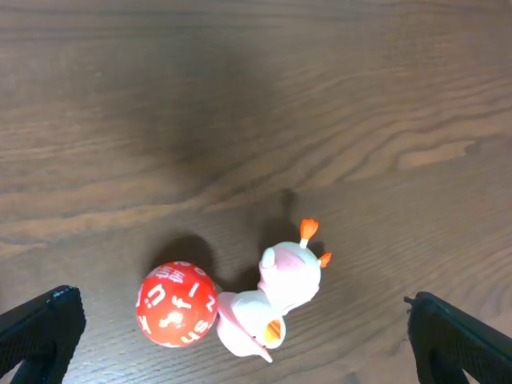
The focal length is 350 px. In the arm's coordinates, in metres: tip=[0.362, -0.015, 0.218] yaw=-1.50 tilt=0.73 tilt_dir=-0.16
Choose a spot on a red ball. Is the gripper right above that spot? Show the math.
Red ball: at (176, 305)
Going straight down, the gripper lands at: (194, 299)
Error right in the image ≈ -0.012 m
Error up in the image ≈ -0.004 m
Image right, in the arm's axes = (cos(yaw), sin(yaw)) = (cos(-1.50), sin(-1.50)) = (0.071, -0.997)
Image up, in the arm's axes = (-sin(yaw), cos(yaw)) = (0.997, 0.071)
Move = error right × image right + error up × image up = -0.012 × (0.071, -0.997) + (-0.004) × (0.997, 0.071) = (-0.005, 0.012) m
New position = tip + move = (0.362, -0.015) + (-0.005, 0.012) = (0.357, -0.003) m
Length of the move = √((-0.005)² + 0.012²) = 0.013 m
Lined up (within 0.02 m)? 0.013 < 0.02, so yes
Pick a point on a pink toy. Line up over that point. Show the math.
Pink toy: at (252, 309)
Going straight down, the gripper lands at: (194, 299)
Error right in the image ≈ 0.049 m
Error up in the image ≈ -0.008 m
Image right, in the arm's axes = (cos(yaw), sin(yaw)) = (cos(-1.50), sin(-1.50)) = (0.071, -0.997)
Image up, in the arm's axes = (-sin(yaw), cos(yaw)) = (0.997, 0.071)
Move = error right × image right + error up × image up = 0.049 × (0.071, -0.997) + (-0.008) × (0.997, 0.071) = (-0.004, -0.049) m
New position = tip + move = (0.362, -0.015) + (-0.004, -0.049) = (0.358, -0.064) m
Length of the move = √((-0.004)² + (-0.049)²) = 0.049 m
Already lined up (within 0.02 m)? 0.049 ≥ 0.02, so no
